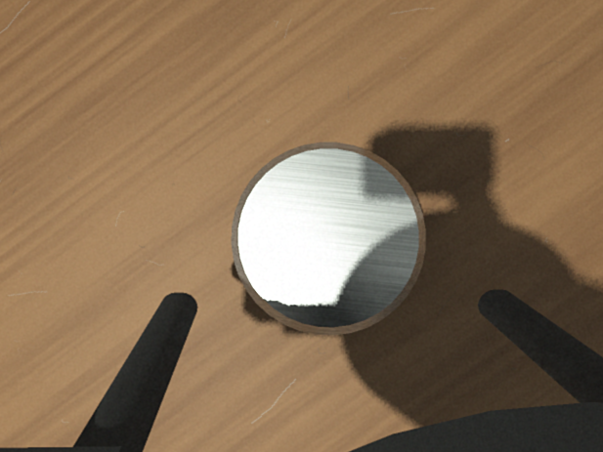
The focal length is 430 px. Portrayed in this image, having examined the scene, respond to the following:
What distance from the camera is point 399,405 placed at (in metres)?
0.217

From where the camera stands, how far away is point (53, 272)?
222 mm

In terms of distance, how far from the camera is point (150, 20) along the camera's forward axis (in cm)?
23.0

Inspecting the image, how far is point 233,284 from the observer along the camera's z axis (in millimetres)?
221

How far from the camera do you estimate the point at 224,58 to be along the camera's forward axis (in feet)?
0.750

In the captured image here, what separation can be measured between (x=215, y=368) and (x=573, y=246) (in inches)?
7.37

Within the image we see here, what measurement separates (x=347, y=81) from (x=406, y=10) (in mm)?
48

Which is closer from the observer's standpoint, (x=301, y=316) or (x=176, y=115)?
(x=301, y=316)

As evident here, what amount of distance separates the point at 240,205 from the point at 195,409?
10.9 cm

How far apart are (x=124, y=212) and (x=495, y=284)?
0.192 metres

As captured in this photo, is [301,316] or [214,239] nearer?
[301,316]

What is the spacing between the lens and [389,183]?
0.189 m

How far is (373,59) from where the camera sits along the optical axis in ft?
0.749

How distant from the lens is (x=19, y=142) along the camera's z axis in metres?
0.226

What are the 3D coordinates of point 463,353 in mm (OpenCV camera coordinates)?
(79, 63, 218)

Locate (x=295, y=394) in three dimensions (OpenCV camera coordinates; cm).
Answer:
(-0.3, 8.5, 21.7)
